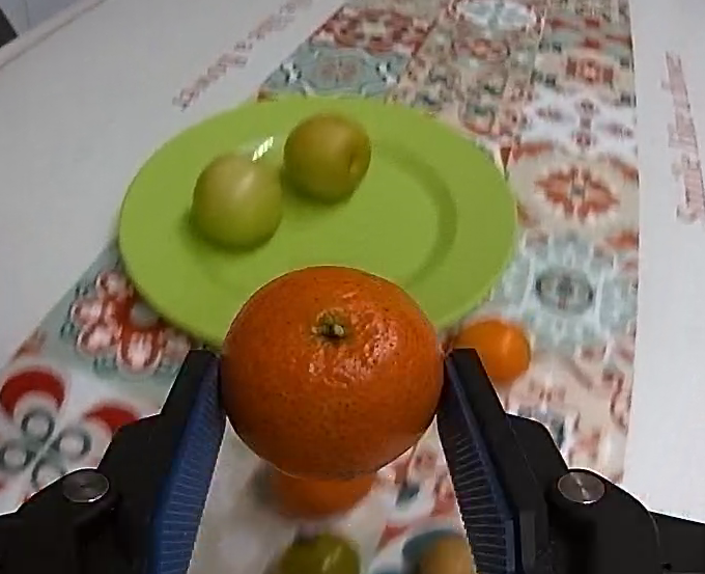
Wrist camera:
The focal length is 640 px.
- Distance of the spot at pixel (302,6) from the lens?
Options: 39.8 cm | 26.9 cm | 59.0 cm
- 59.0 cm
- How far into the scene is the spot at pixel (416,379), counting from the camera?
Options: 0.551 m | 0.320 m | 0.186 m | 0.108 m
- 0.108 m
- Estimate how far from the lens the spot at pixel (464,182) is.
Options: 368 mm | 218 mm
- 368 mm
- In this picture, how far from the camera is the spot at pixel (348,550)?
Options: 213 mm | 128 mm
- 213 mm
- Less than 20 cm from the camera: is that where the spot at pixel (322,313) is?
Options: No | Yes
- Yes
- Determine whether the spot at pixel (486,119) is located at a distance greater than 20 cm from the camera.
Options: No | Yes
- Yes
